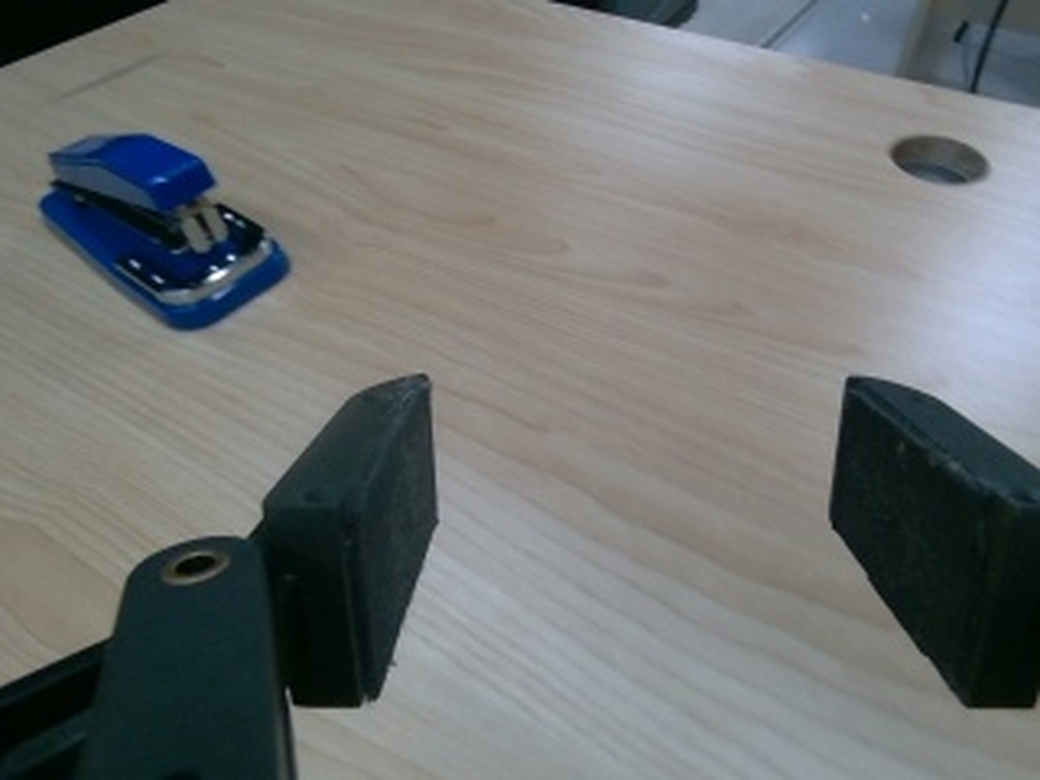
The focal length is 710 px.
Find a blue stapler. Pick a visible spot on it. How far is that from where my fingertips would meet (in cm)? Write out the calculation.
Where the fingertips would meet: pixel (636, 430), depth ≈ 11.2 cm
Blue stapler: pixel (193, 258), depth ≈ 29.4 cm
Ahead = object depth - fingertip depth = 29.4 - 11.2 = 18.2 cm
Right of the fingertips ≈ -17.1 cm
Down from the fingertips ≈ -6.1 cm
Straight-line distance = √(ahead² + right² + down²) = √(18.2² + (-17.1)² + (-6.1)²) = 25.7 cm
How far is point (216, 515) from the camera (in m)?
0.233
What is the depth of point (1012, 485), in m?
0.069
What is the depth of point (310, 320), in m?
0.296
